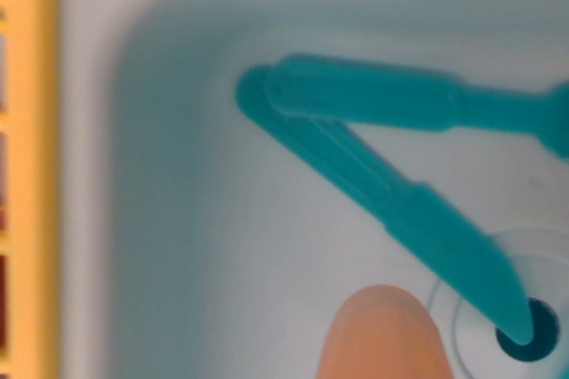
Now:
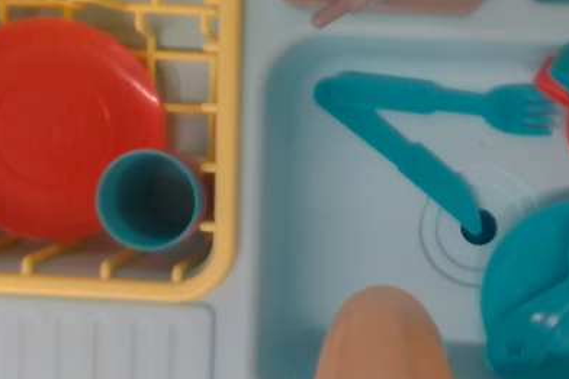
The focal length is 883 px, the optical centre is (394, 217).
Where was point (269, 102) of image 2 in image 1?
[125, 110]
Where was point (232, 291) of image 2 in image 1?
out of view
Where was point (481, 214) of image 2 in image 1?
[532, 308]
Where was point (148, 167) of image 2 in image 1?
out of view
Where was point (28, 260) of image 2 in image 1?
out of view
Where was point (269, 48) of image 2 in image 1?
[115, 0]
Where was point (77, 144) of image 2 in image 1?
out of view
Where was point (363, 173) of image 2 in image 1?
[325, 234]
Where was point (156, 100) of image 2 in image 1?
out of view
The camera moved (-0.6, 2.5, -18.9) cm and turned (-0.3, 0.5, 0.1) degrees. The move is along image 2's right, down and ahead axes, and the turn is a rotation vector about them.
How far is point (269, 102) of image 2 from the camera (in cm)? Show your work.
Same point in image 1: (125, 110)
Lens distortion: small
Without the rotation = (125, 110) rotated by (0.3, -0.5, -0.1) degrees = (116, 105)
Shift in x = 116 - 269 = -153 px
Pixels from centre = 116 - 394 = -278 px
Depth = (focal length * move right - pixels from centre * move ahead) / shift = (883 * (-0.6) - (-278) * (-18.9)) / (-153) = (-529.8 - 5254.2) / (-153) = -5784 / (-153) = 37.8 cm
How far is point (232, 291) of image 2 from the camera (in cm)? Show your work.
Same point in image 1: out of view, so can't triangulate
Estimated depth: about 38.2 cm
